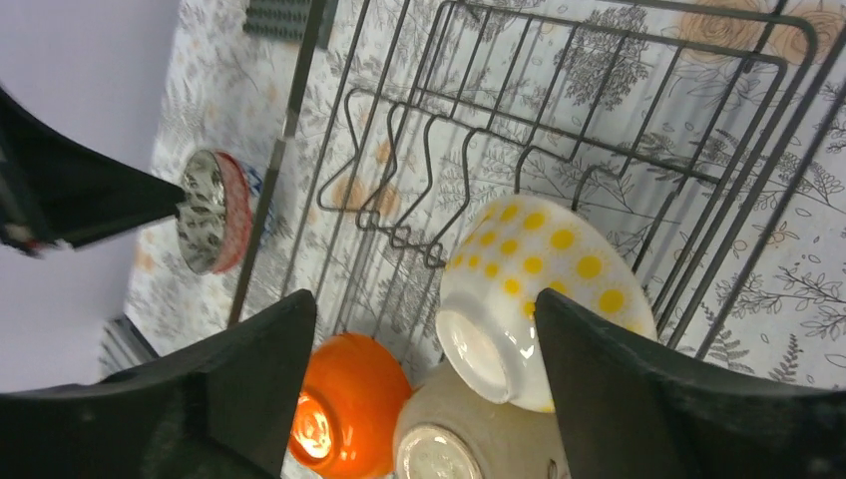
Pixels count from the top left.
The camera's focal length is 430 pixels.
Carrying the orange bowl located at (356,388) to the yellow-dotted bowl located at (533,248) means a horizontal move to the right in the frame.
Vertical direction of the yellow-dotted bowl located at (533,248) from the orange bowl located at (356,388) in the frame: up
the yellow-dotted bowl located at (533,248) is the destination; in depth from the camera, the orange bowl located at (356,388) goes closer
